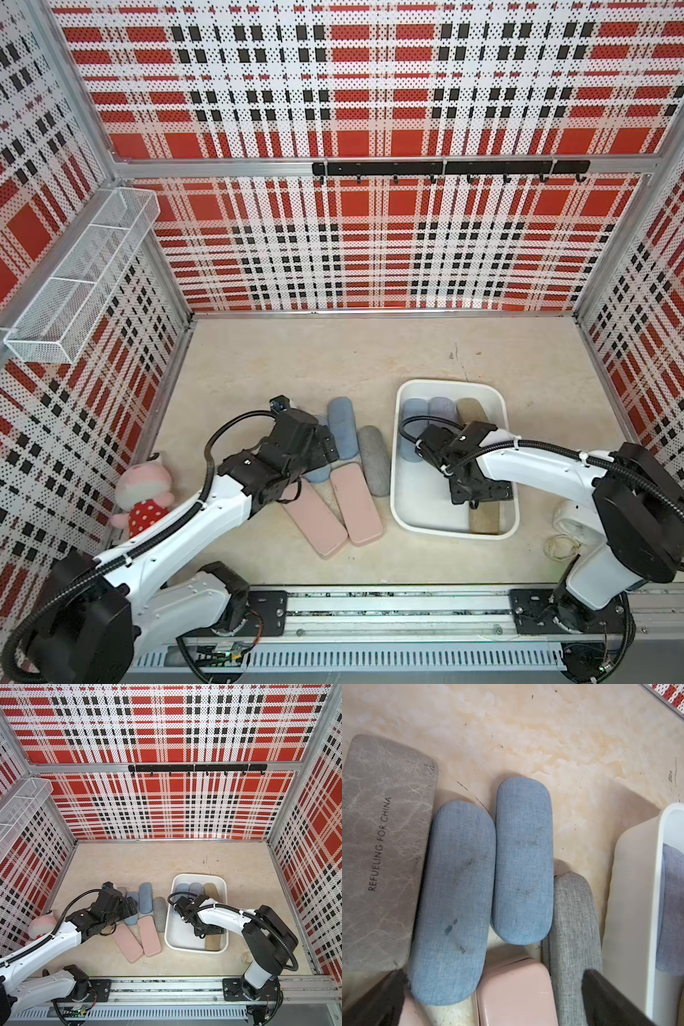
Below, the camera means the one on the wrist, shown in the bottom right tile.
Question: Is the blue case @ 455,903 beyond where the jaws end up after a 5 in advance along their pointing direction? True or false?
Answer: False

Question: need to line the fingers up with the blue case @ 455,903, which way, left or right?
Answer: Left

